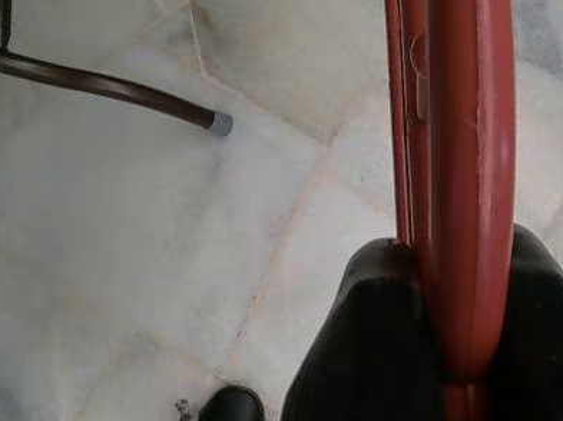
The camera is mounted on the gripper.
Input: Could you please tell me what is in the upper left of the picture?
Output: It is a dark metal leg with a grey end cap.
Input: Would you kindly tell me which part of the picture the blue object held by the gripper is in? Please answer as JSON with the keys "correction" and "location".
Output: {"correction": "The object held by the gripper is red, not blue.", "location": "right side"}
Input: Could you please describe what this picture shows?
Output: A black gripper holds a glossy red object above a pale stone-like floor, with a dark metal leg at the upper left and a rounded black object at the bottom edge.
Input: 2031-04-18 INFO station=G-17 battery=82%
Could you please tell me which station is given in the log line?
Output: Station G-17
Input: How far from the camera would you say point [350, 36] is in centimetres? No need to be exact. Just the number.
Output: 69
